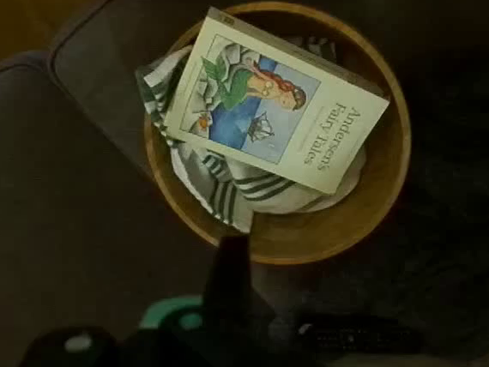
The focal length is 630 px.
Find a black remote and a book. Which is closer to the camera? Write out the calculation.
Black remote: pixel (358, 336), depth ≈ 87.1 cm
Book: pixel (276, 102), depth ≈ 63.5 cm
Depths: 63.5 < 87.1
Closer: book
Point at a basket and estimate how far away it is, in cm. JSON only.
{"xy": [401, 141], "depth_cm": 63.2}
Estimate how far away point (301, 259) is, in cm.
70.7
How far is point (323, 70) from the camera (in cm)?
61.8
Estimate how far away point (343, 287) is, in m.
0.851
